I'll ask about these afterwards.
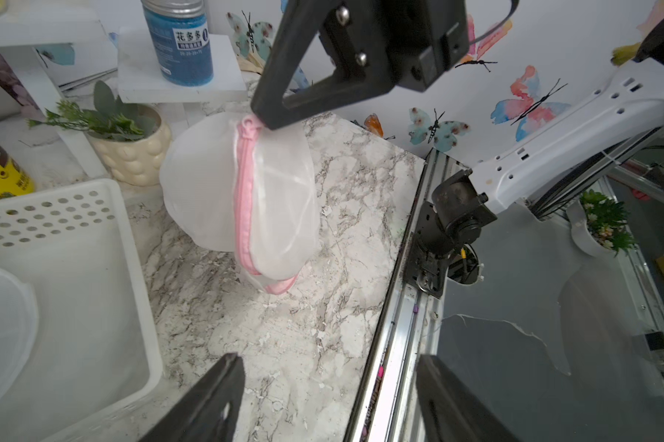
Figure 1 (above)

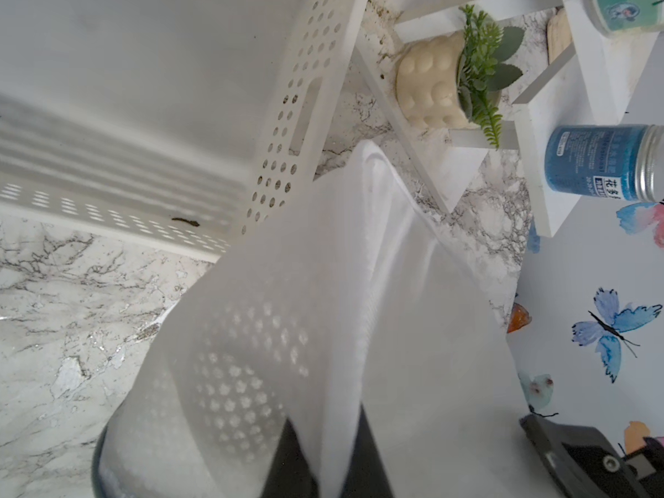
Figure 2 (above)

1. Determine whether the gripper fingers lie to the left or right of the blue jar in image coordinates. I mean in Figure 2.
Left
